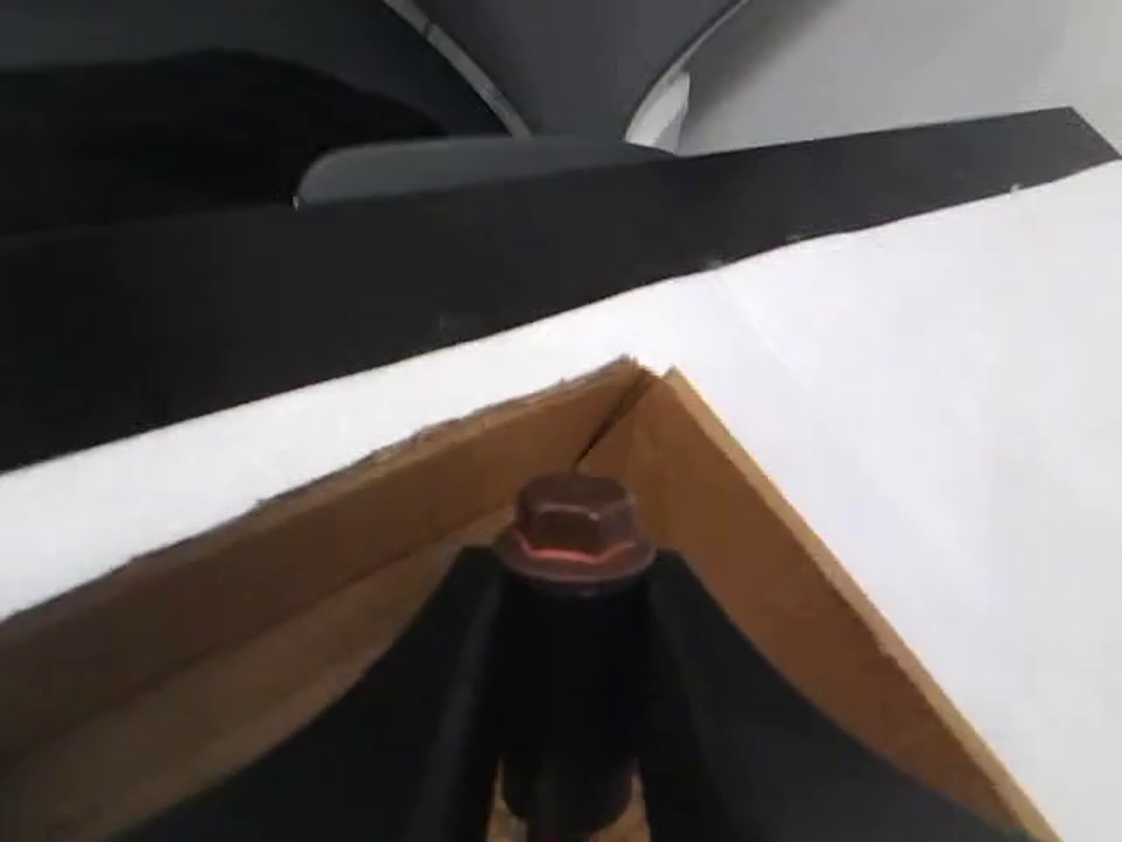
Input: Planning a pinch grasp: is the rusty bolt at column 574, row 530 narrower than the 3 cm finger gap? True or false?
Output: true
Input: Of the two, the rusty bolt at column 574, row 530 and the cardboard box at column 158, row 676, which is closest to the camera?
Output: the rusty bolt
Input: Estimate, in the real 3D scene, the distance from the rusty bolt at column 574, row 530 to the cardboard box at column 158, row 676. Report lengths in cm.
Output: 9.9 cm
